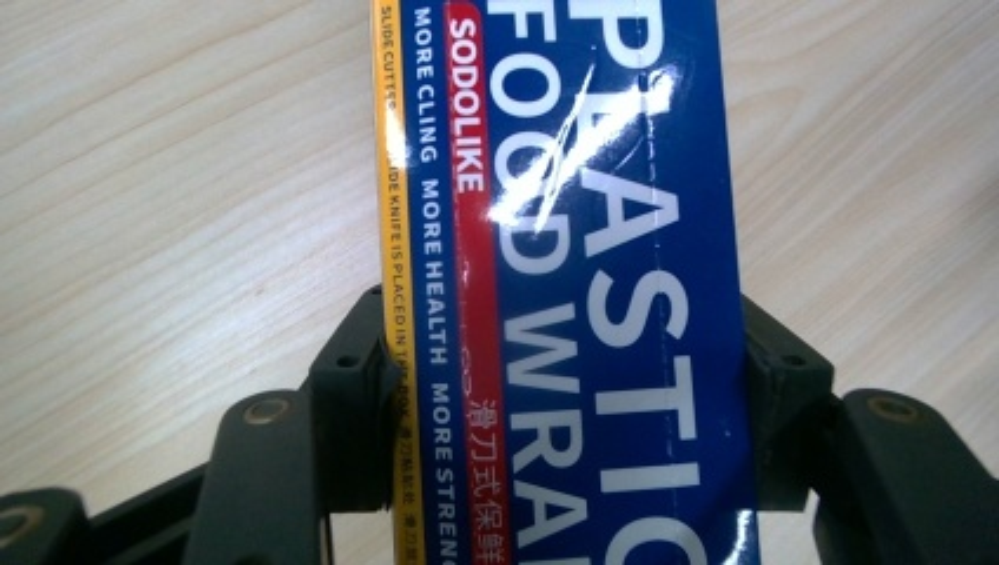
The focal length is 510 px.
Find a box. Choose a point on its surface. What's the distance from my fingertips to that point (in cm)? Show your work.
Where the fingertips would meet: pixel (543, 316), depth: about 11.4 cm
Box: pixel (564, 316), depth: about 8.0 cm
Forward = object depth - fingertip depth = 8.0 - 11.4 = -3.4 cm
Right of the fingertips: about 0.0 cm
Down from the fingertips: about -0.2 cm
Distance = sqrt(forward^2 + right^2 + down^2) = sqrt((-3.4)^2 + 0.0^2 + (-0.2)^2) = 3.4 cm
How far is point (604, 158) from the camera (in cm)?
8.2
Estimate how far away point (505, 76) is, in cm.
8.2
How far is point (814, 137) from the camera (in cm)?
21.4
